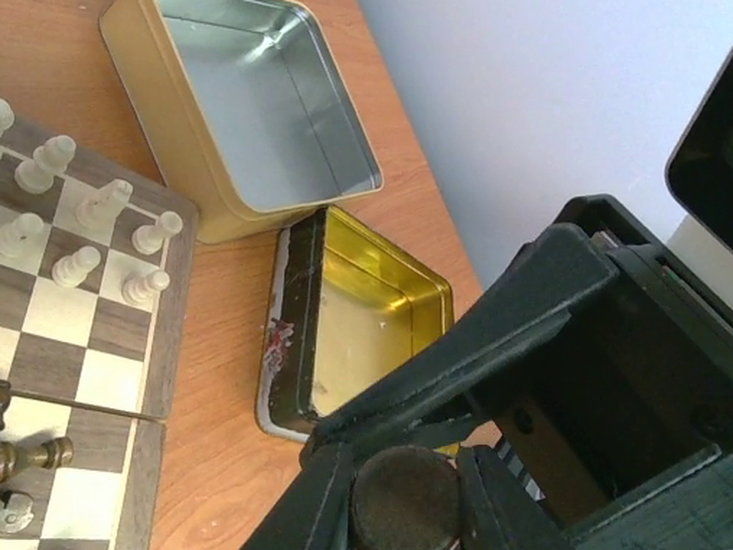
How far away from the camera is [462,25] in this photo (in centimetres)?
71.6

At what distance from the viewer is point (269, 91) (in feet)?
1.70

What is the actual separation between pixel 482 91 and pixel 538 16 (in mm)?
109

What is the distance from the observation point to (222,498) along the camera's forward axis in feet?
1.15

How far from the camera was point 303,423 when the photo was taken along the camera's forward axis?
0.37m

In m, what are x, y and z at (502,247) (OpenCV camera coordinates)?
(0.185, -0.037, 0.755)

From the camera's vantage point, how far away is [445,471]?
0.08 m

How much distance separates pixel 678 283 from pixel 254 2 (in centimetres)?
43.7

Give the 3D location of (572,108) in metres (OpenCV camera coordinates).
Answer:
(0.250, -0.202, 0.671)

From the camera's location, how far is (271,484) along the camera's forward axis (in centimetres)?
38.0

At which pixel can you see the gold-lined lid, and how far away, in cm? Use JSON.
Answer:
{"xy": [375, 324], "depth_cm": 51.8}

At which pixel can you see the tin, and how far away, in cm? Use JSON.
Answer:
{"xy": [251, 100], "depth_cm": 49.5}

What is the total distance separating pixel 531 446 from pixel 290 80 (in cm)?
45.9

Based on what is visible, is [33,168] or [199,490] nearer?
[33,168]

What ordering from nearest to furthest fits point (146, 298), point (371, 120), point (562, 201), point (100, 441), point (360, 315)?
point (100, 441), point (146, 298), point (360, 315), point (371, 120), point (562, 201)

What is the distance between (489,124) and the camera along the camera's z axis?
727 millimetres

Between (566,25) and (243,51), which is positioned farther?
(566,25)

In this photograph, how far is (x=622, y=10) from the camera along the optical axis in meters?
0.62
